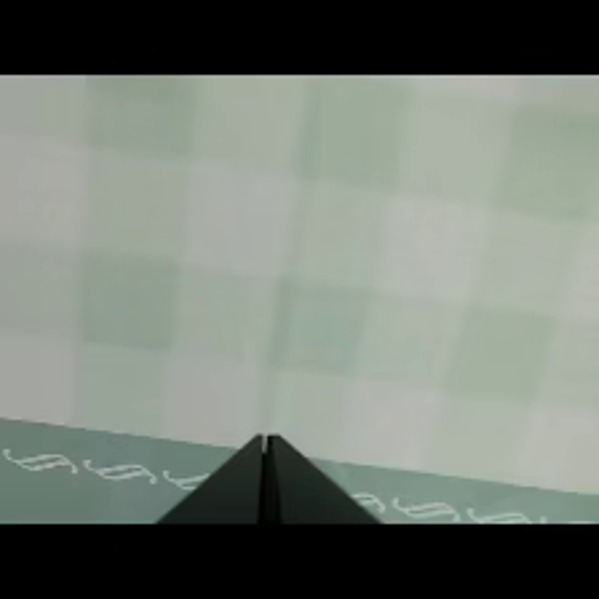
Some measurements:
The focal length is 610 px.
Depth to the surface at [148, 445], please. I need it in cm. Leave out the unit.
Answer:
27.9
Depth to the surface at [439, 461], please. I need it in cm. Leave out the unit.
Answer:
28.5
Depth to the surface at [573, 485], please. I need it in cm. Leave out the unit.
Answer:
29.0
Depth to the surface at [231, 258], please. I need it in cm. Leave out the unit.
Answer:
25.3
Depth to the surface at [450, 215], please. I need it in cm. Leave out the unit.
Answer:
24.9
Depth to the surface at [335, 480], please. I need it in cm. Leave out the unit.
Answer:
28.7
